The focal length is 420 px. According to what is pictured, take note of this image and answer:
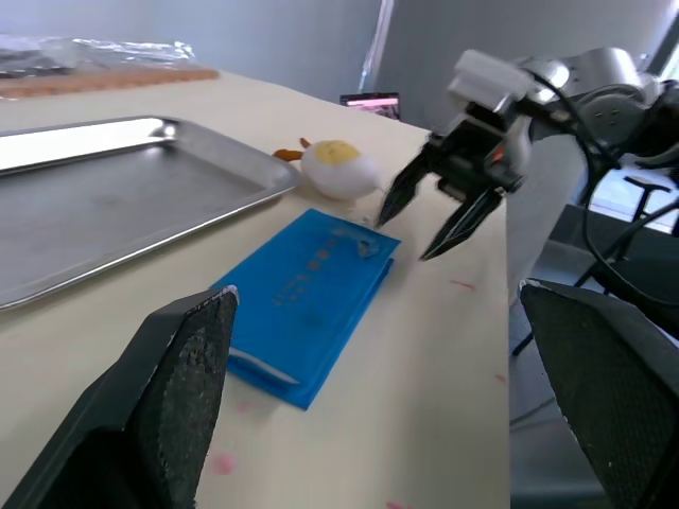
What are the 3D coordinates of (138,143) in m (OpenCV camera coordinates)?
(-0.212, -0.116, 0.434)

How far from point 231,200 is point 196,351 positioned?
32.1 centimetres

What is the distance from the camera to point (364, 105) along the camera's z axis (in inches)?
43.78

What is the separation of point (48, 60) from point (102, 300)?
53.7 centimetres

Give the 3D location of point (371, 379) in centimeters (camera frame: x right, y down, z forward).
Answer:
(1.8, 7.1, 23.5)

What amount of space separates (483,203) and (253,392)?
0.213m

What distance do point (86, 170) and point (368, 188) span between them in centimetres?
26.3

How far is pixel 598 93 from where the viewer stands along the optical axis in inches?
12.49

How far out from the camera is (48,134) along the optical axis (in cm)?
35.0

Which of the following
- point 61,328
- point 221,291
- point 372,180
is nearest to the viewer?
point 221,291

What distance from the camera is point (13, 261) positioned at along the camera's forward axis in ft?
0.851

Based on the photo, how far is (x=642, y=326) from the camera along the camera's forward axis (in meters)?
0.070

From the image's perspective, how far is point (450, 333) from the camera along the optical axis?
0.283 meters

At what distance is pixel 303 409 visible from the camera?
0.208 metres

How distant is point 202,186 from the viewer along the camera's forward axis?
396 millimetres

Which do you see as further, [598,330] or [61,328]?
[61,328]

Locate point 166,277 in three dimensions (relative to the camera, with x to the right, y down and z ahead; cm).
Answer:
(-11.4, 1.5, 27.1)

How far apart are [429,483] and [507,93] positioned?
0.221 meters

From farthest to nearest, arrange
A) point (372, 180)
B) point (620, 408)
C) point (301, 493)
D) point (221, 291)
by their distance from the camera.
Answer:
point (372, 180)
point (301, 493)
point (221, 291)
point (620, 408)

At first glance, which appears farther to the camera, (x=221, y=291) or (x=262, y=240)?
(x=262, y=240)

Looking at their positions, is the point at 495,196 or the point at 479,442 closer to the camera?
the point at 479,442

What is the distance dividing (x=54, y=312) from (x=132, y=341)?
20.0cm

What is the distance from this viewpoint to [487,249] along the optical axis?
393 mm
